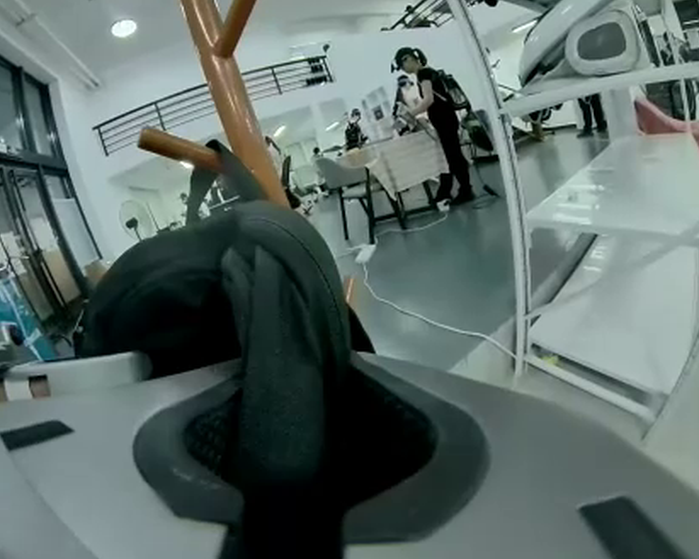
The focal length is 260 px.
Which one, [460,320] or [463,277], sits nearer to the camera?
[460,320]

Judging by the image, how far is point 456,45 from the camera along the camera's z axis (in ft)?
10.023

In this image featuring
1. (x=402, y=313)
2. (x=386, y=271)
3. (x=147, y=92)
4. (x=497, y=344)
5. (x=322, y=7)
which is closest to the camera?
(x=497, y=344)

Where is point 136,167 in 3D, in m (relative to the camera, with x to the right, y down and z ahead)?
(-4.250, -2.083, 3.742)

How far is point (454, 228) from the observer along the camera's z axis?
1884 mm

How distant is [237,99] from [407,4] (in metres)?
7.867

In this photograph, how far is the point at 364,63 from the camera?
13.681 feet

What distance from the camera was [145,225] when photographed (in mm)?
3662

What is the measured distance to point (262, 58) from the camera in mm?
4345

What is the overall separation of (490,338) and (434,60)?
186.51 inches

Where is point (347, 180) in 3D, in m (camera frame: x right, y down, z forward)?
(-0.002, -0.755, 1.876)

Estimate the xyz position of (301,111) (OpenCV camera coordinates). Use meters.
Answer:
(-1.055, -3.931, 5.096)

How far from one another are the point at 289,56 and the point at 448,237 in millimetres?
6074

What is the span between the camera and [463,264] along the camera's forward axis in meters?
1.421

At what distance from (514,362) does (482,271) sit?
1.609 ft

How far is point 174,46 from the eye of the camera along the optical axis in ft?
10.625

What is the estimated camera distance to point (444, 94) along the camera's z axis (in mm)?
1890

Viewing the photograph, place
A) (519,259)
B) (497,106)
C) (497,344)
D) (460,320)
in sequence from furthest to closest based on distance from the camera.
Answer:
(460,320)
(497,344)
(519,259)
(497,106)

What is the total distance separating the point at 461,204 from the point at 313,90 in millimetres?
5008

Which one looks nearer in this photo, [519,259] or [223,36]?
[223,36]

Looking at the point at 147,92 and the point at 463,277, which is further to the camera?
the point at 147,92

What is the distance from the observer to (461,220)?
6.467 ft

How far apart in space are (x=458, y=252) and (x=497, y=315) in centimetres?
64.7
